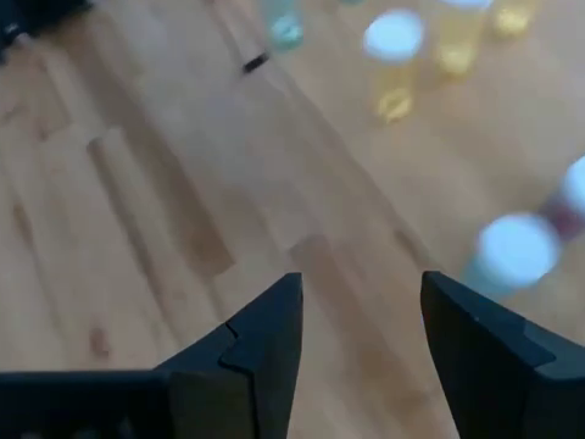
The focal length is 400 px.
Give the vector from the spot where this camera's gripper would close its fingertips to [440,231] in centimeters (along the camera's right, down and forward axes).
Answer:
(6.1, -1.2, 10.4)

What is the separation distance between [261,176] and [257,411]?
36.5 centimetres

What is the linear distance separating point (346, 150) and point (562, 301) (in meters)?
0.14

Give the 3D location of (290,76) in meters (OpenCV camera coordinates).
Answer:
(-0.001, -0.098, 0.270)

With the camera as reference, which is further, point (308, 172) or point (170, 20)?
point (170, 20)

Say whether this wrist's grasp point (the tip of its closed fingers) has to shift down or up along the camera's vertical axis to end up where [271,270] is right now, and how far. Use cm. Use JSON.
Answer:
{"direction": "down", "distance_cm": 3.0}

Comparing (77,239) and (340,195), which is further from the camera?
(77,239)

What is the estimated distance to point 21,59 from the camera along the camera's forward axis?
0.56m

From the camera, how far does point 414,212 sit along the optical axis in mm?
219

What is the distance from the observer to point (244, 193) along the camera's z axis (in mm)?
417

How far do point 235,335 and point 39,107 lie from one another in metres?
0.56

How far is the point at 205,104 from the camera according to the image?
1.533ft

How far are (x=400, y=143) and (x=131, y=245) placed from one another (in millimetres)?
307

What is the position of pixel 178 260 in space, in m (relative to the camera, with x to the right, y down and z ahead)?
(-0.112, 0.041, 0.406)

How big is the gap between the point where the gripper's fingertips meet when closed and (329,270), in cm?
26.4

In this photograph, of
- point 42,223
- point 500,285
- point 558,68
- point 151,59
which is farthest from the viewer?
point 151,59

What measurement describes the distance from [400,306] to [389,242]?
2.39 inches

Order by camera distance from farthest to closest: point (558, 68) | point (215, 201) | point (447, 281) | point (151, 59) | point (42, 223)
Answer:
point (151, 59), point (42, 223), point (215, 201), point (558, 68), point (447, 281)

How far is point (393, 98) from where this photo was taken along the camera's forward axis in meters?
0.23

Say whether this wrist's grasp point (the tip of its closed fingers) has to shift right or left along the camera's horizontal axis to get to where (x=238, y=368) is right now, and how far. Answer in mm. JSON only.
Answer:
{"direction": "left", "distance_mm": 29}

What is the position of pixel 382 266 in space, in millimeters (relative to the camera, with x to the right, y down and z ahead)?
(83, 43, 360)

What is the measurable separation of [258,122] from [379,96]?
23.5cm

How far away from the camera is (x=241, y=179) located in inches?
16.64

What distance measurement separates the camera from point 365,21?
0.28 m

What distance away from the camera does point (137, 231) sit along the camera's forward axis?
0.43 meters

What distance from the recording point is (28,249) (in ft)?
1.47

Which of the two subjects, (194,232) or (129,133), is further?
(129,133)
